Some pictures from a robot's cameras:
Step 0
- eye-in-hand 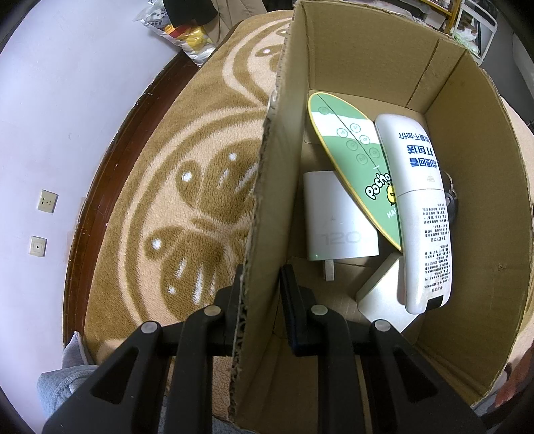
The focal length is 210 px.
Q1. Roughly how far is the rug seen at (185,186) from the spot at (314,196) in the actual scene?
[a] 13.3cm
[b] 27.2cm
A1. [a] 13.3cm

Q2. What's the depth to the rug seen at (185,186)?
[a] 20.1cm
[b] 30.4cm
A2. [a] 20.1cm

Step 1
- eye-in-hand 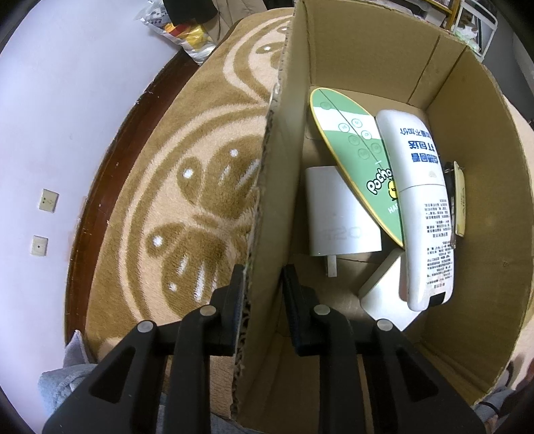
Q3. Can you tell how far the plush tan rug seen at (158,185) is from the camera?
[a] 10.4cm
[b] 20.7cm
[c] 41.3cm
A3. [b] 20.7cm

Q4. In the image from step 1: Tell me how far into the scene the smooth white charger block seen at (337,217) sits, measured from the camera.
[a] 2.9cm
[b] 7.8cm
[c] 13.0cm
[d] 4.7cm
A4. [c] 13.0cm

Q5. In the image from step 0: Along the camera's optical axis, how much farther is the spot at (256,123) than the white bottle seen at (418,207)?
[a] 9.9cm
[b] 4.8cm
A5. [a] 9.9cm

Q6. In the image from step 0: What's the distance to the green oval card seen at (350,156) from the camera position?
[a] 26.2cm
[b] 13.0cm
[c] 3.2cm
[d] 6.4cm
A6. [b] 13.0cm

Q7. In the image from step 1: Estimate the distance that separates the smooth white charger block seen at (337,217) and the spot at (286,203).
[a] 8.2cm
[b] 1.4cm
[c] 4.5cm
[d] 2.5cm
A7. [c] 4.5cm

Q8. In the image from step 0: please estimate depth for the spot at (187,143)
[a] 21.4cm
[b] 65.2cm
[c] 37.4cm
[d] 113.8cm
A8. [a] 21.4cm

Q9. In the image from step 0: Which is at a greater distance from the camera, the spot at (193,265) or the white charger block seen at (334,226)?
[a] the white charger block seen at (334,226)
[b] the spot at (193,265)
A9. [b] the spot at (193,265)

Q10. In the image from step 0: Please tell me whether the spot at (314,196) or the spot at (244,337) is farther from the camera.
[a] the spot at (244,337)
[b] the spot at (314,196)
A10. [b] the spot at (314,196)

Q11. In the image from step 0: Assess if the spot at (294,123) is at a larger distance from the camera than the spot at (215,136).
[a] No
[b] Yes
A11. [a] No

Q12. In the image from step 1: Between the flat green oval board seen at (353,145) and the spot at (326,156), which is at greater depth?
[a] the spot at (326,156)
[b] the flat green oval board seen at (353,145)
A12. [a] the spot at (326,156)

